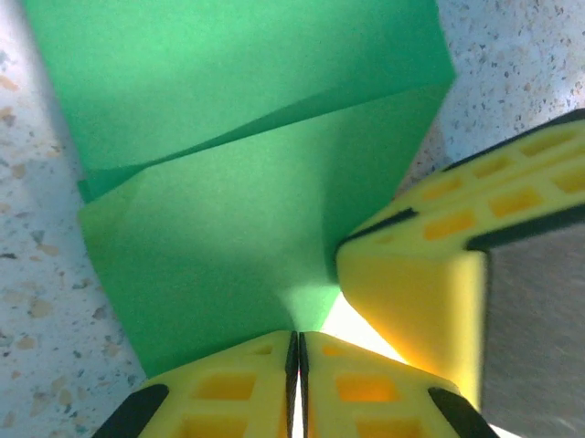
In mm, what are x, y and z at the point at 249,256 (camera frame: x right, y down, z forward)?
(-10, 9, 82)

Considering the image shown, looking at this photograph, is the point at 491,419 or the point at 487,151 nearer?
the point at 491,419

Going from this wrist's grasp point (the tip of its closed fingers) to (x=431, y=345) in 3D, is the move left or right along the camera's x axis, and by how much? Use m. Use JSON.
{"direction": "right", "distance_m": 0.025}

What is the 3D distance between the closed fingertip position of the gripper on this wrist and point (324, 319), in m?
0.010

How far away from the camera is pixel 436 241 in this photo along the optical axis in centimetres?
6.6

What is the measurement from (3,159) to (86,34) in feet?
0.086

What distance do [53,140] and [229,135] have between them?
33 mm

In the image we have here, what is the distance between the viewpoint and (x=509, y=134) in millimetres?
127

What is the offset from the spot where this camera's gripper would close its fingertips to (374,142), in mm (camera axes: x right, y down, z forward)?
(20, -54, 1)

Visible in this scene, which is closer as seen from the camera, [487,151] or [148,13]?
[148,13]

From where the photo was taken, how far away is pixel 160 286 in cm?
7.4

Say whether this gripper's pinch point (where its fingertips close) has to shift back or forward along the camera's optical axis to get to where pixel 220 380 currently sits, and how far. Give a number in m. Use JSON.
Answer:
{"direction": "back", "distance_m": 0.024}

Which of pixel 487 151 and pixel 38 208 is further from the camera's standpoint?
pixel 487 151

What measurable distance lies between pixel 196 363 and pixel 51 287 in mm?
31

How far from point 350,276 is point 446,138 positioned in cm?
5.8

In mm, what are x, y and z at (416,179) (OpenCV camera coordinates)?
(38, -12, 108)

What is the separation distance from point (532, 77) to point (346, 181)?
93 millimetres

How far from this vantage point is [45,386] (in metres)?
0.068

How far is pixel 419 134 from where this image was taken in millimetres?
102

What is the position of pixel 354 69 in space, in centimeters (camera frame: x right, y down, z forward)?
(1.6, -3.8, 9.1)

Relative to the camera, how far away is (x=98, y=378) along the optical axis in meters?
0.072

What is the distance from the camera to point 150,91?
0.069 meters

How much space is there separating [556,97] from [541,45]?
2.2cm

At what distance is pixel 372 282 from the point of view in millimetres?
79

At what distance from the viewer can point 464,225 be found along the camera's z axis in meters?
0.067
